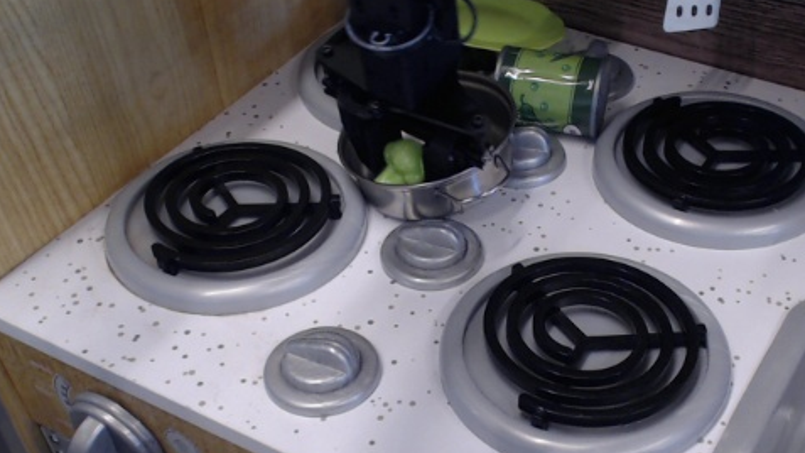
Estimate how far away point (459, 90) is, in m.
0.508
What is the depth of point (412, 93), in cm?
49.6
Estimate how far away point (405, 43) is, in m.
0.463
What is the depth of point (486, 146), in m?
0.513
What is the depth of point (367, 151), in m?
0.556
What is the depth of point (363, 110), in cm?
53.2
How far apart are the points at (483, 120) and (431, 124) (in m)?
0.036
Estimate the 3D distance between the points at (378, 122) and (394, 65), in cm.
7.5
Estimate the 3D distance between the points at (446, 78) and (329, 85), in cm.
6.8
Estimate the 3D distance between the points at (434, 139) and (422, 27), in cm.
6.1
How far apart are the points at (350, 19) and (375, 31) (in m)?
0.014
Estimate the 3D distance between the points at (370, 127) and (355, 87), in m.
0.027
